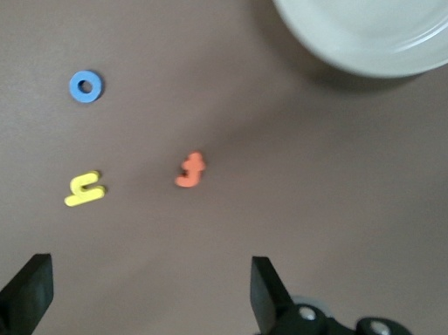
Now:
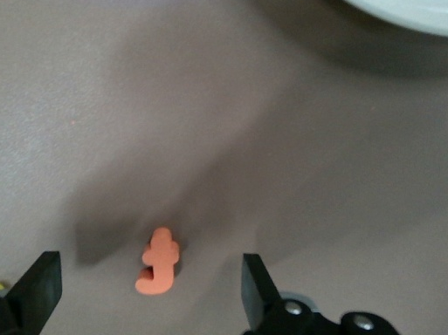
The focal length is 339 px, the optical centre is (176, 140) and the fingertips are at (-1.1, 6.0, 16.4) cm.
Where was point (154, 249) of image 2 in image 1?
[190, 161]
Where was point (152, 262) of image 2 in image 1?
[188, 168]
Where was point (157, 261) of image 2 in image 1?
[191, 168]
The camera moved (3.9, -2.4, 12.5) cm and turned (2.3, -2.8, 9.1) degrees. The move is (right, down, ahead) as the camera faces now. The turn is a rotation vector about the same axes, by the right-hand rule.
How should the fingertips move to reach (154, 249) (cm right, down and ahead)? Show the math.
Same point in image 1: (190, 161)
Lens distortion: small
Without the rotation = (190, 161) rotated by (-2.3, 2.8, -9.1) degrees = (211, 171)
Shift in y = 171 - 249 = -78 px
Pixels from centre = 171 - 140 = 31 px
Depth = (focal length * move down - pixels from centre * move ahead) / shift = (339 * (-2.4) - 31 * 12.5) / (-78) = (-813.6 - 387.5) / (-78) = -1201.1 / (-78) = 15.4 cm
Right of the camera = (x - centre x) * depth / focal length = (154 - 176) * 15.4 / 339 = -1.0 cm
Down from the camera = (y - centre y) * depth / focal length = (249 - 140) * 15.4 / 339 = 5.0 cm
From the fingertips = (right, down, depth) - fingertips = (-1.0, 5.0, 15.4) - (-1.1, 6.0, 16.4) = (0.1, -1.0, -1.0) cm
Would the fingertips close on that exact spot? maybe
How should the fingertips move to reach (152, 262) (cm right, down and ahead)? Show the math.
Same point in image 1: (188, 168)
Lens distortion: small
Without the rotation = (188, 168) rotated by (-2.3, 2.8, -9.1) degrees = (210, 178)
Shift in y = 178 - 262 = -84 px
Pixels from centre = 178 - 140 = 38 px
Depth = (focal length * move down - pixels from centre * move ahead) / shift = (339 * (-2.4) - 38 * 12.5) / (-84) = (-813.6 - 475) / (-84) = -1288.6 / (-84) = 15.3 cm
Right of the camera = (x - centre x) * depth / focal length = (152 - 176) * 15.3 / 339 = -1.1 cm
Down from the camera = (y - centre y) * depth / focal length = (262 - 140) * 15.3 / 339 = 5.5 cm
From the fingertips = (right, down, depth) - fingertips = (-1.1, 5.5, 15.3) - (-1.1, 6.0, 16.4) = (0.0, -0.5, -1.1) cm
Would the fingertips close on that exact spot? yes
